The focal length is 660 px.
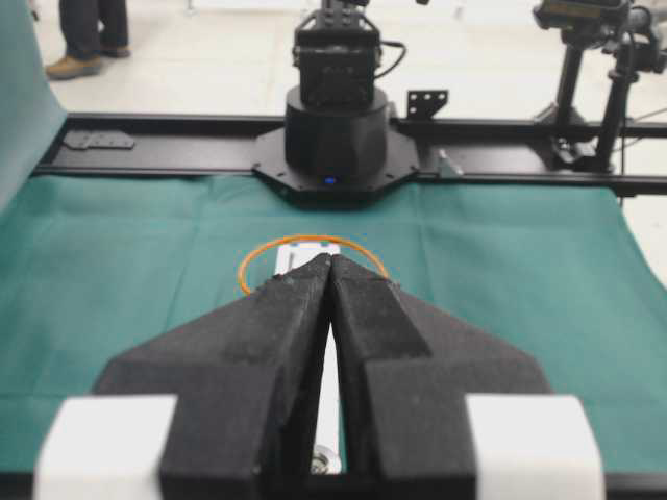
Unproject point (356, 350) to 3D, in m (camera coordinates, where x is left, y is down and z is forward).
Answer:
(-0.004, 0.011, 0.069)

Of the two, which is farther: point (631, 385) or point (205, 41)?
point (205, 41)

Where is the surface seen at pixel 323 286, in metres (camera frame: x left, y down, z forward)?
(0.000, 0.007, 0.111)

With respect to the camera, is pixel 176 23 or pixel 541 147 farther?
pixel 176 23

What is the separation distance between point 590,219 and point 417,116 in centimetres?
28.2

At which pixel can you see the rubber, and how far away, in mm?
[249, 263], 656 mm

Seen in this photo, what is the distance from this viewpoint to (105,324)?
58.0cm

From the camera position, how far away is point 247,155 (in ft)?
2.786

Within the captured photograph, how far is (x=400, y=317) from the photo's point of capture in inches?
3.17

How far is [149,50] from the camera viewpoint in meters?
3.465

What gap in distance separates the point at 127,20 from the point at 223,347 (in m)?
3.587

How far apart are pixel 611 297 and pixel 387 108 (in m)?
0.315

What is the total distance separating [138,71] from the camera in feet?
10.493

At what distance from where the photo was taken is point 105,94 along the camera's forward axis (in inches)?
116.28

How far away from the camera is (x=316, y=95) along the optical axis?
0.722m

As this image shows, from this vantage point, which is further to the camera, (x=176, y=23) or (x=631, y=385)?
(x=176, y=23)

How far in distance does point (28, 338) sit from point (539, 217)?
0.547 meters

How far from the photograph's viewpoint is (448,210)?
760 millimetres
